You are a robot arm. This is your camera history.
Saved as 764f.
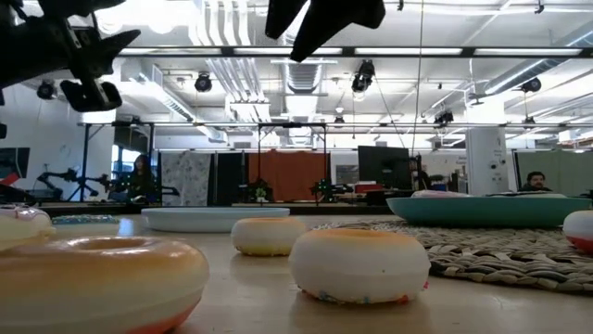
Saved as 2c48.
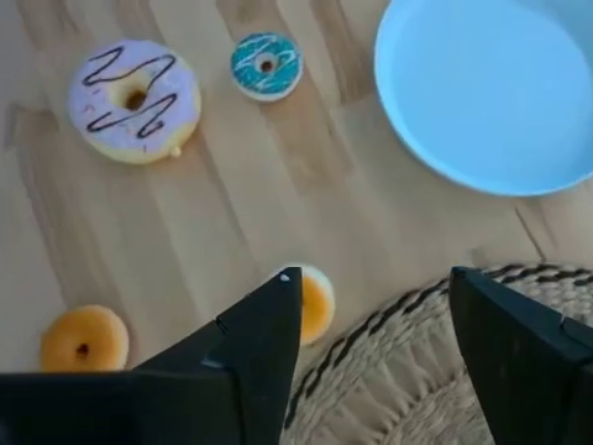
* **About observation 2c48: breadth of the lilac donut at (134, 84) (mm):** 81
